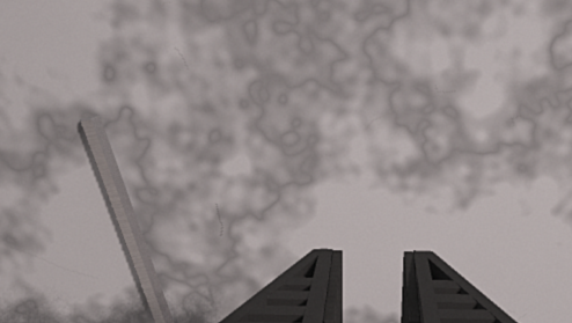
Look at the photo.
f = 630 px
### what depth is the spot at pixel column 229, row 288 at
Give it in mm.
Roughly 205 mm.

### how far away is the spot at pixel column 426, row 66 from the camera in this shot
Give it in mm.
Roughly 173 mm.

### The spot at pixel column 158, row 182 is how far from the camera in mm?
Roughly 195 mm.

### What depth does the camera see the spot at pixel column 325, row 221 at in mm?
Roughly 193 mm.

### Is the spot at pixel column 176, row 217 nearer the camera than the spot at pixel column 506, row 10 is?
No.

### How far does the spot at pixel column 404, row 184 lie from the point of view of this shot in mm?
Roughly 186 mm.

### Can you measure the spot at pixel column 229, row 288 to the spot at pixel column 325, row 221 in mm?
Roughly 39 mm.

